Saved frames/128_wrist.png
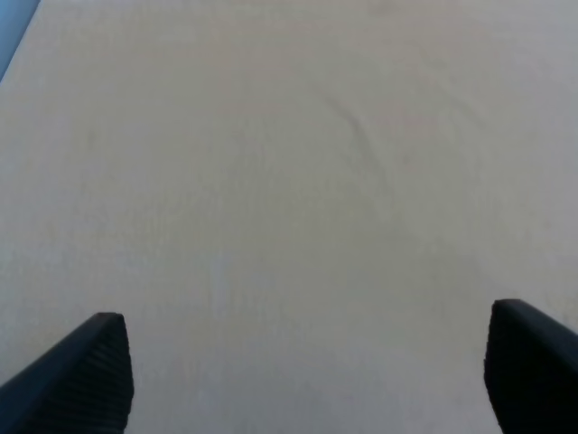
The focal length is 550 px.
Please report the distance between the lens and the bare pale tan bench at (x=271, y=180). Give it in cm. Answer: 44.2 cm
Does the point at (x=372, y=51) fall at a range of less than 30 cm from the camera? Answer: no
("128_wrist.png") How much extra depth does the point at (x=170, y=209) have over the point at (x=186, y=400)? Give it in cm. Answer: 7.5 cm
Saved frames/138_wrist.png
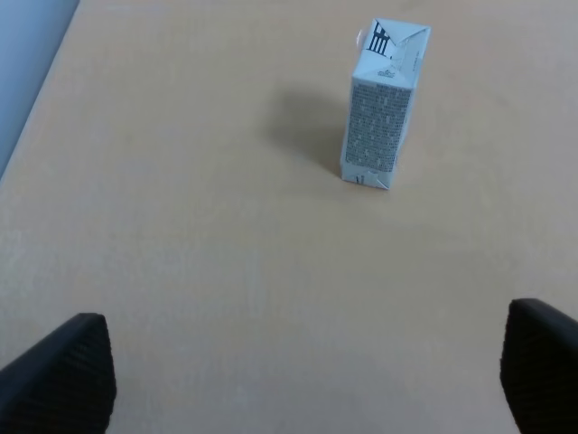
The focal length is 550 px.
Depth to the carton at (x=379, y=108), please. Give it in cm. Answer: 36.9 cm
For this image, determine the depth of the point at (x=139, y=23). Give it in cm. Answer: 55.0 cm
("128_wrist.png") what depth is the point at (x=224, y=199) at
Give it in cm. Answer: 43.1 cm
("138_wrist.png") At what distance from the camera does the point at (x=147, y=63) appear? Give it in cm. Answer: 51.9 cm
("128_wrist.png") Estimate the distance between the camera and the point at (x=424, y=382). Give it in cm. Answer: 36.0 cm
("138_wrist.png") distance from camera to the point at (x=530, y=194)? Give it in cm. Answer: 43.0 cm
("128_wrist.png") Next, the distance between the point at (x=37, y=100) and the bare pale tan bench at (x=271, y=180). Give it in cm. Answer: 21.5 cm
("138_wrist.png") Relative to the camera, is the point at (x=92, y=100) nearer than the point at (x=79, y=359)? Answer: no
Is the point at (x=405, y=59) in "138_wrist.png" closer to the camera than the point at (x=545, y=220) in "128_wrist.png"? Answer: yes
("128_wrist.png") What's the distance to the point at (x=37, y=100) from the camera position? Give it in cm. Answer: 47.5 cm
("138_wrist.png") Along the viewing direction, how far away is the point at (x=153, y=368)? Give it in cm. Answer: 36.4 cm
